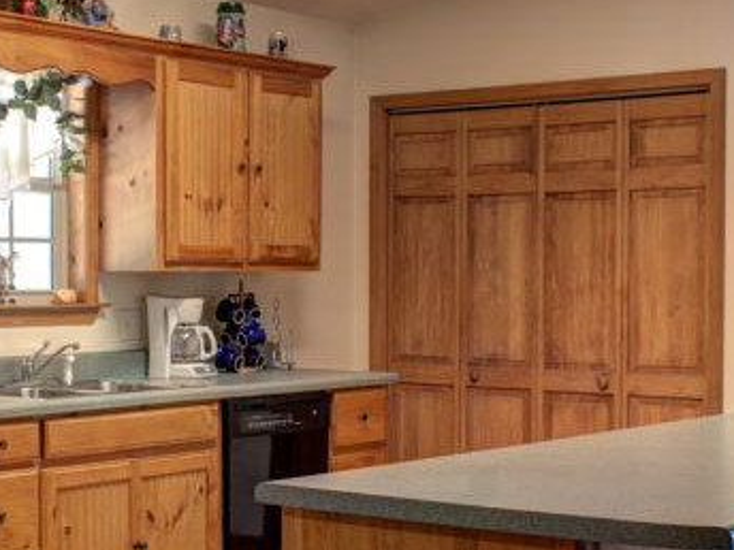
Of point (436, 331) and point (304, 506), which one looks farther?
point (436, 331)

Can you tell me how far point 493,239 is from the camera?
6316 millimetres

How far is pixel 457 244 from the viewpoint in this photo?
6399mm

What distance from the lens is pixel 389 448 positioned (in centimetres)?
651

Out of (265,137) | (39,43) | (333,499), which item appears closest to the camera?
(333,499)

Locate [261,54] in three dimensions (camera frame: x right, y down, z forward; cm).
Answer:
(-41, -86, 594)

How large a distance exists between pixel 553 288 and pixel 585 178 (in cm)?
46

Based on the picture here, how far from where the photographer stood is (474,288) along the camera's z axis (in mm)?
6355

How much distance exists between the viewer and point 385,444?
19.0 feet

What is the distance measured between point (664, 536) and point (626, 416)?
3766 millimetres

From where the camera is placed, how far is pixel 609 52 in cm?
604

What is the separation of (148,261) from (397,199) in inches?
63.8

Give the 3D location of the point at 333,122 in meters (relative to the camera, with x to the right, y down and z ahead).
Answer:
(-0.14, -0.65, 6.56)

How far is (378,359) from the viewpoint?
657cm

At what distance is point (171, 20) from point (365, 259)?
147 centimetres

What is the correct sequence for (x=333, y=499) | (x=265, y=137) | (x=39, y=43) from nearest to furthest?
(x=333, y=499) → (x=39, y=43) → (x=265, y=137)

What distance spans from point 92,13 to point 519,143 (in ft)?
6.49

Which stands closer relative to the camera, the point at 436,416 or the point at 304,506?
the point at 304,506

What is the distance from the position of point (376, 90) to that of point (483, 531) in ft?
14.3

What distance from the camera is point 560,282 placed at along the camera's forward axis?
615 cm

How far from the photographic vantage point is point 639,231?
5983 millimetres

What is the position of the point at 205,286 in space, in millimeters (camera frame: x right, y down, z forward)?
(-629, 46, 5920)

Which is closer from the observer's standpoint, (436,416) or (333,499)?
(333,499)
